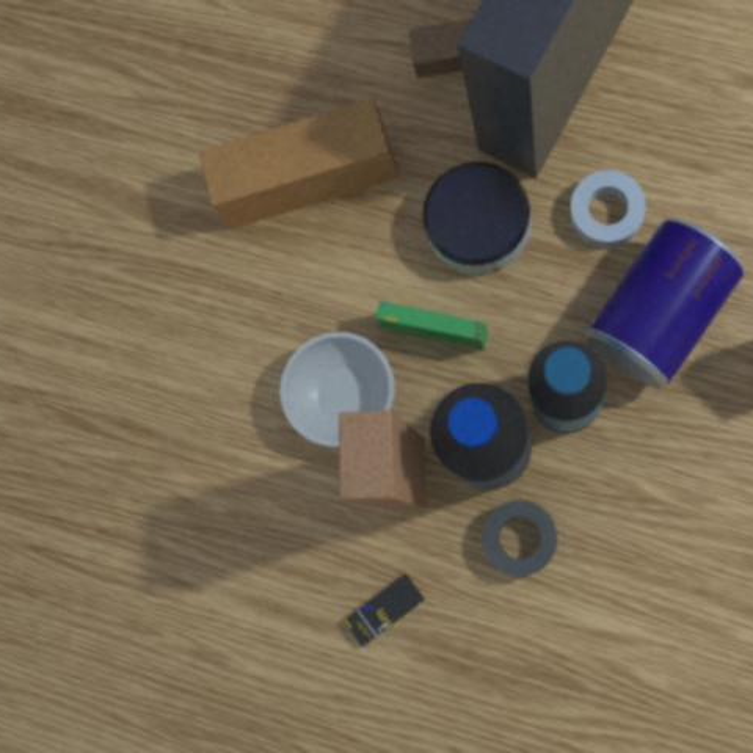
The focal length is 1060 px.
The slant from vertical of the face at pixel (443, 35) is 90 degrees.
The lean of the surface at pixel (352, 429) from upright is 90 degrees.
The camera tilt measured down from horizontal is 76 degrees.
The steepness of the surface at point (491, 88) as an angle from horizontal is 90 degrees.
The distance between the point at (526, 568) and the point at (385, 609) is 11 cm.
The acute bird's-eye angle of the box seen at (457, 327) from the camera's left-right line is 14 degrees.
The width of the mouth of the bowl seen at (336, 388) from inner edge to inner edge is 8 cm.
